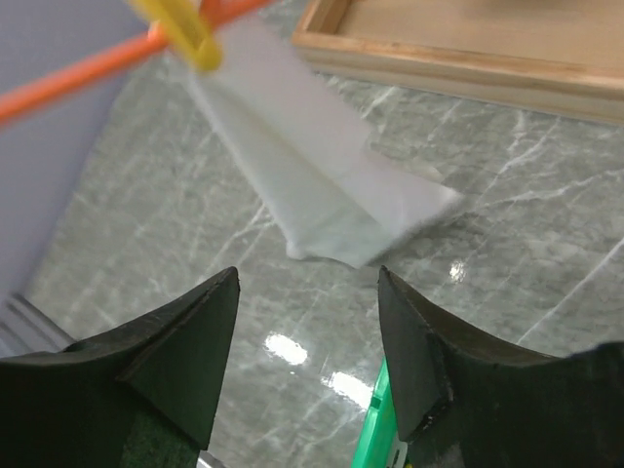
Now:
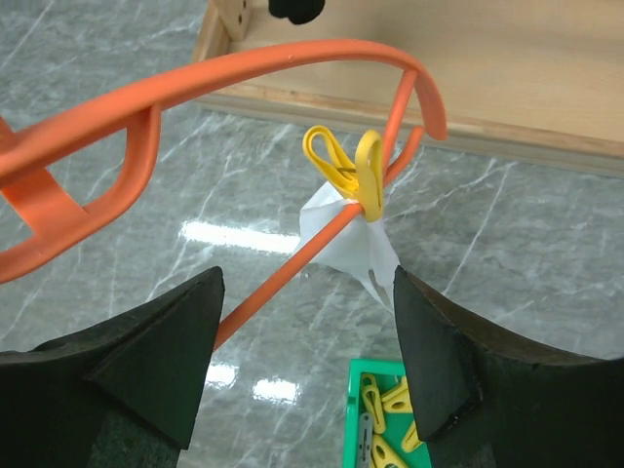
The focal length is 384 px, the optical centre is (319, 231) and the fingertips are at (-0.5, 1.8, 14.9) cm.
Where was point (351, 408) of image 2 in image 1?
[373, 411]
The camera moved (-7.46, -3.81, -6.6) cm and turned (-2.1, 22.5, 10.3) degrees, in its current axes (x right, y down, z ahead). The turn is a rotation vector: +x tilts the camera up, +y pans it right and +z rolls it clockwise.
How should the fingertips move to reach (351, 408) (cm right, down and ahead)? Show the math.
In image 1: (373, 411)
Lens distortion: small
With the camera's turn undone = (373, 411) rotated by (2.1, -22.5, -10.3) degrees = (251, 396)
Parallax in x = 251 - 351 = -100 px
Pixels from centre = 251 - 319 = -68 px
Depth = (focal length * move right - pixels from centre * move ahead) / parallax = (384 * (-7.46) - (-68) * (-6.6)) / (-100) = (-2864.64 - 448.8) / (-100) = -3313.44 / (-100) = 33.1 cm
Right of the camera = (x - centre x) * depth / focal length = (351 - 319) * 33.1 / 384 = 2.8 cm
Down from the camera = (y - centre y) * depth / focal length = (408 - 231) * 33.1 / 384 = 15.3 cm
Offset = (right, down, depth) - fingertips = (2.8, 15.3, 33.1) - (-0.5, 1.8, 14.9) = (3.3, 13.5, 18.2) cm
Would closing now pinch that exact spot? no
